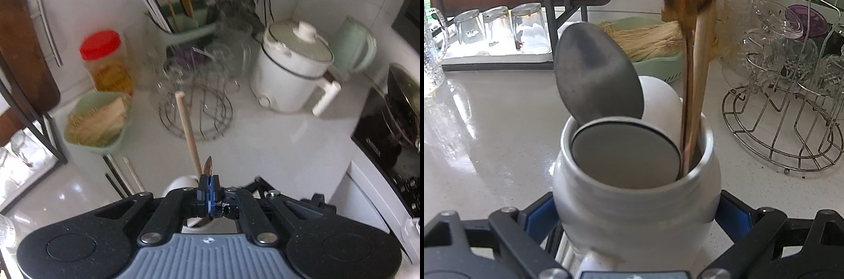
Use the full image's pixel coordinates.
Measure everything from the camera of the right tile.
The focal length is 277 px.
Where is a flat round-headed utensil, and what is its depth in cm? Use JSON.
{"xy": [624, 156], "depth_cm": 9.5}
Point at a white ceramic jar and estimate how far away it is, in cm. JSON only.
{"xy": [634, 197], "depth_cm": 8.6}
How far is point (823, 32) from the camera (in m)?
0.244
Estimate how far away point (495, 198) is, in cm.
23.2
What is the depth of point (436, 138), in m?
0.291
